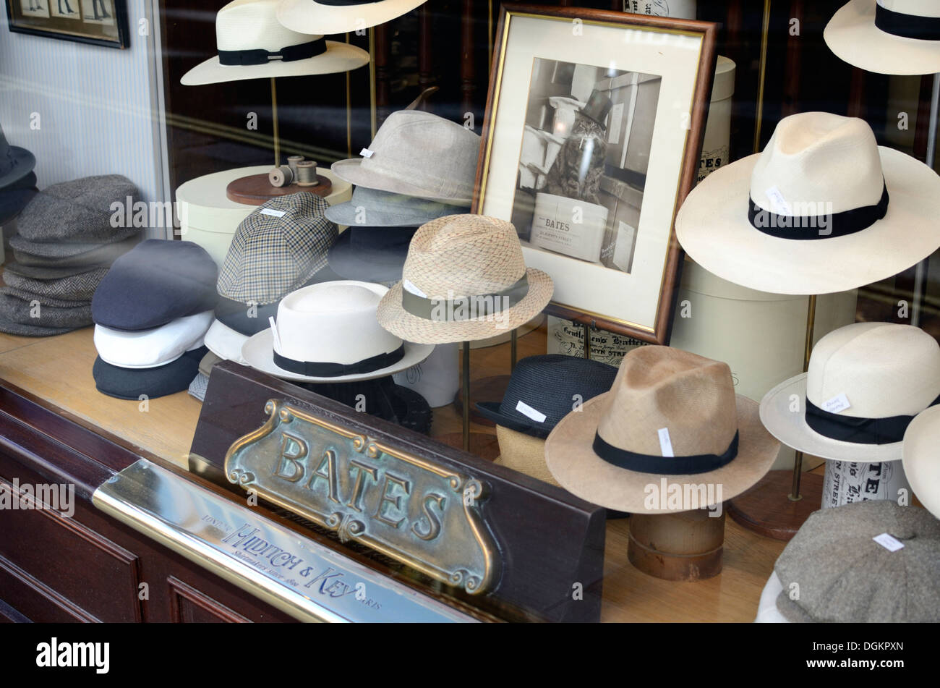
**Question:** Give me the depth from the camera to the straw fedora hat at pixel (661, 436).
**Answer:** ~2.08 m

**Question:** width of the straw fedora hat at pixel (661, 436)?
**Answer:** ~0.29 m

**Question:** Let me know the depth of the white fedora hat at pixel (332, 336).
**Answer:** ~2.43 m

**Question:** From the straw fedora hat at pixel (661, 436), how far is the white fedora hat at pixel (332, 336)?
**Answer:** ~0.60 m

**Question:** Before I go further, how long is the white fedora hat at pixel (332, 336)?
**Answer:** ~0.30 m

